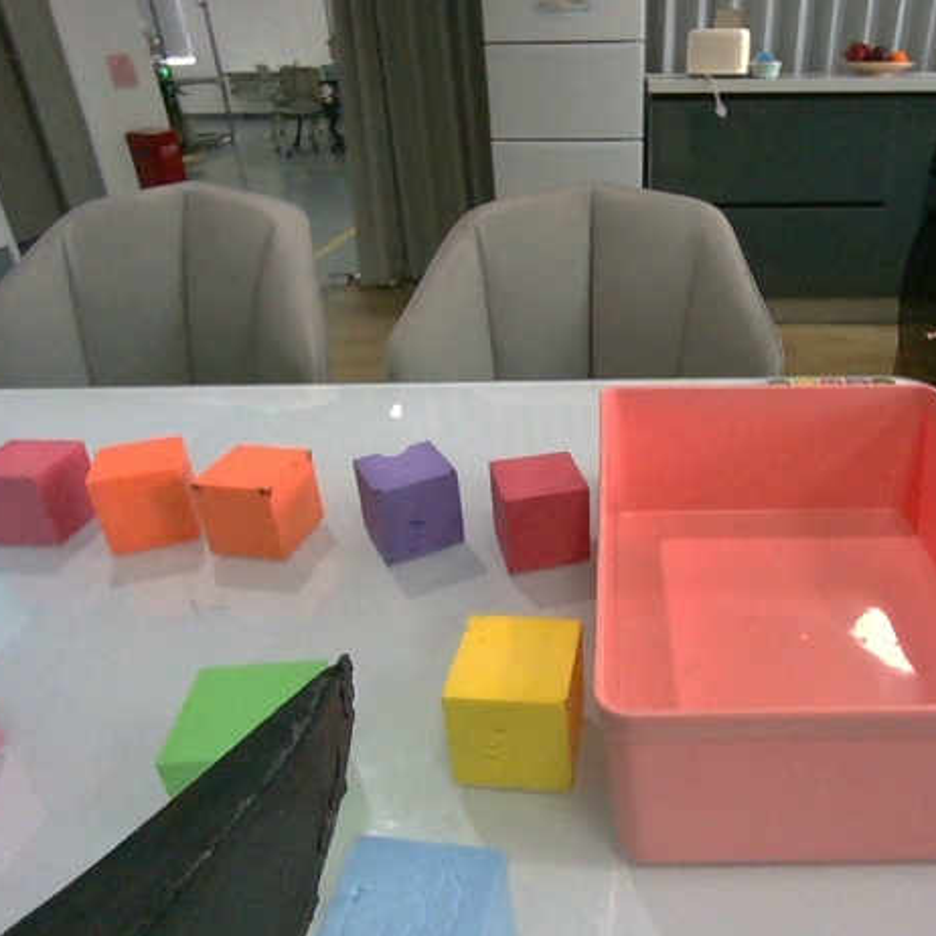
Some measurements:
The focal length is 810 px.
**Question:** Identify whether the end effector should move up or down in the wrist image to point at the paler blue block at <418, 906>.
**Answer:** Shift down, then it points at the paler blue block at <418, 906>.

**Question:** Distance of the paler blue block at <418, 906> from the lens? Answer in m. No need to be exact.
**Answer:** Roughly 0.29 m.

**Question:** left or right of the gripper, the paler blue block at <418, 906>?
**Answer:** Left, judging by the image.

